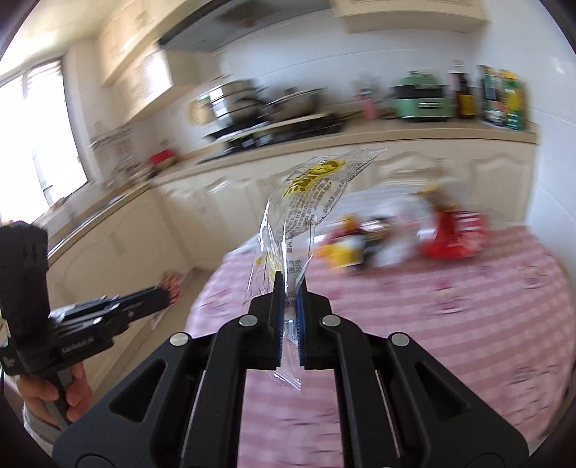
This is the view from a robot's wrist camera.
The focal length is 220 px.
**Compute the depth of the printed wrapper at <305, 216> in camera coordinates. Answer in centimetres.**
Estimated at 13.7 centimetres.

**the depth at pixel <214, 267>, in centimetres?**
I'd estimate 142.2 centimetres.

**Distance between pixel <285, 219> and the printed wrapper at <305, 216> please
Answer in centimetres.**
Around 1.3 centimetres, point to point.

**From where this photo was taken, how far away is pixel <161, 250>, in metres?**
It's roughly 1.270 metres from the lens.

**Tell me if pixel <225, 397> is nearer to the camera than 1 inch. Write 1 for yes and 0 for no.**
0

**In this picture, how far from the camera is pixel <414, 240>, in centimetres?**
Close to 24.7 centimetres.

